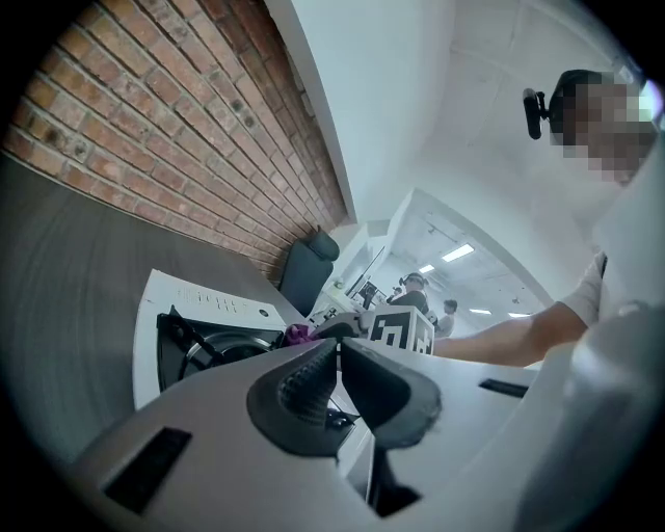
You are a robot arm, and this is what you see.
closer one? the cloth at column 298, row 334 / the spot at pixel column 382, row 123 The cloth at column 298, row 334
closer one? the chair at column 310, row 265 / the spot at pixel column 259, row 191 The spot at pixel column 259, row 191
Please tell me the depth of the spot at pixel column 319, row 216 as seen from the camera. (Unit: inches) About 43.0in
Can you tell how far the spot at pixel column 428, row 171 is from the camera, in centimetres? About 141.3cm
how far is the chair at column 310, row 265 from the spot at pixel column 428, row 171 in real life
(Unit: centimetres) About 157.4cm
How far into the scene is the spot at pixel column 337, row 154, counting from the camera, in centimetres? About 66.8cm
